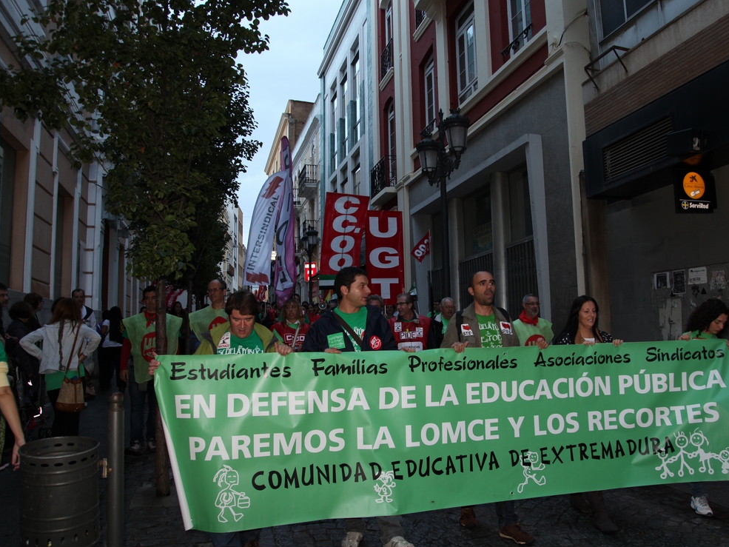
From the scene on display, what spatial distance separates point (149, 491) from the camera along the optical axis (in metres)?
5.99

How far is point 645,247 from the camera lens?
8885mm

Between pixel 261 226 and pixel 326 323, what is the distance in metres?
5.39

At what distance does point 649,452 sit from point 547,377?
36.6 inches

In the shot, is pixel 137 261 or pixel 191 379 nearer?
pixel 191 379

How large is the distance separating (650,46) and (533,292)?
4.86 metres

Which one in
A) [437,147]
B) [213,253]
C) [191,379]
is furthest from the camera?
[213,253]

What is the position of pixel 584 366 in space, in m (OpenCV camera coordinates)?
(1.60, 0.68, 4.58)

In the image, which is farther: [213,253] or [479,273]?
[213,253]

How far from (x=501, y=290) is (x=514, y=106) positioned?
3744mm

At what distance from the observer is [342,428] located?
4.13m

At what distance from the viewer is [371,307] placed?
4.69 metres

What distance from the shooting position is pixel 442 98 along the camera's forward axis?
50.8 feet

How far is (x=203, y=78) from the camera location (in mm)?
6647

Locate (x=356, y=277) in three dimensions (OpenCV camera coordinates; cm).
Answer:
(-5, 3, 454)

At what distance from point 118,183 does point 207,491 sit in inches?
133

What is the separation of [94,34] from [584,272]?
23.7ft

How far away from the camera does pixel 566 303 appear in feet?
33.2

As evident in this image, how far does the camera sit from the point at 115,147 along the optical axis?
646cm

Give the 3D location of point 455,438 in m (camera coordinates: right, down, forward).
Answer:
(0.61, 1.10, 4.27)

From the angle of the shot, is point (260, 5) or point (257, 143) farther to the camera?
point (257, 143)

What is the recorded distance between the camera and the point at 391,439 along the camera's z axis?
418 centimetres

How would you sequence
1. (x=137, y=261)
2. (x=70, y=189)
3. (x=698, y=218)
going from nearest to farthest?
(x=137, y=261) < (x=698, y=218) < (x=70, y=189)
